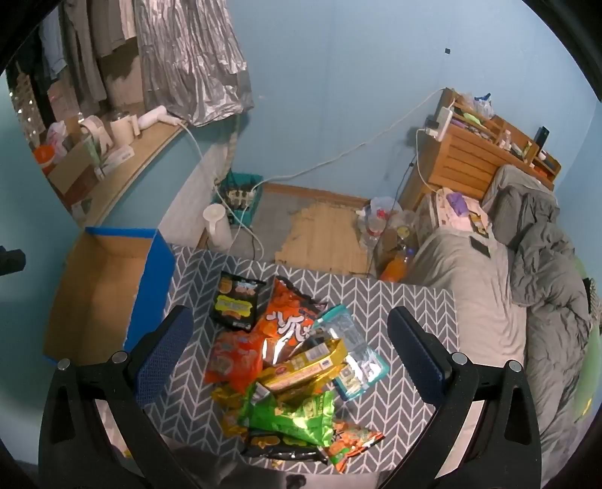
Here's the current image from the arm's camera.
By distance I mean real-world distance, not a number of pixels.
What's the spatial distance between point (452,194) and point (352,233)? approximately 65.1 centimetres
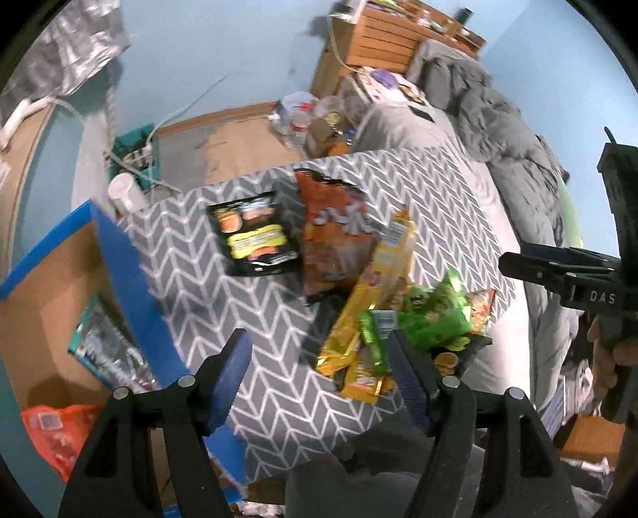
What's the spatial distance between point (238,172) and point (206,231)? approximately 91.8 centimetres
